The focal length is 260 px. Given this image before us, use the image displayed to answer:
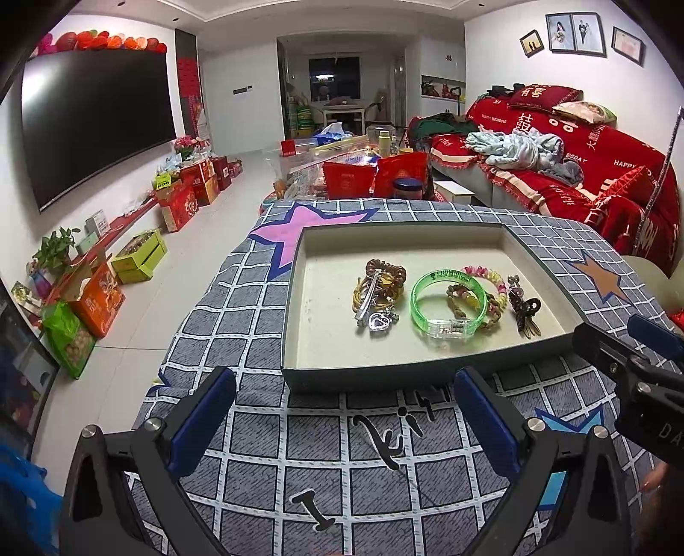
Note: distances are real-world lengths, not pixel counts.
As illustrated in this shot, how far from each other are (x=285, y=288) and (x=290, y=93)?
19.156 feet

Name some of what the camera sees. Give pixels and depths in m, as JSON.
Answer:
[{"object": "grid-patterned cloth", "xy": [240, 428], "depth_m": 0.166}]

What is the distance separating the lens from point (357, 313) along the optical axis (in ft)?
0.774

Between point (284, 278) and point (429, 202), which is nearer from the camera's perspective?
point (284, 278)

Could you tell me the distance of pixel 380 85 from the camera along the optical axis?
4225 mm

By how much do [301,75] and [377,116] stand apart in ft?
6.151

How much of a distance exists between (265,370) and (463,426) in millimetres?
162

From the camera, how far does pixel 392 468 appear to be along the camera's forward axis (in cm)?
14.2

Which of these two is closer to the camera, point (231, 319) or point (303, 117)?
point (231, 319)

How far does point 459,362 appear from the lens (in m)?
0.170

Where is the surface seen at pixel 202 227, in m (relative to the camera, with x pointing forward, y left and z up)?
(1.784, 1.099, 0.506)

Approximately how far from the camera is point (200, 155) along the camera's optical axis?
2.009m

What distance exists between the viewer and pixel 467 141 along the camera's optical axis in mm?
1496

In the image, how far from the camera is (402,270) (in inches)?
10.40

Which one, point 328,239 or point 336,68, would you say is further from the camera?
point 336,68

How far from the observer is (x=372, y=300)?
0.247 metres

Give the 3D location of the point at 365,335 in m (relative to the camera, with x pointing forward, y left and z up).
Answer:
(0.230, -0.018, -0.038)

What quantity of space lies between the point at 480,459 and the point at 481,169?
1.754 meters
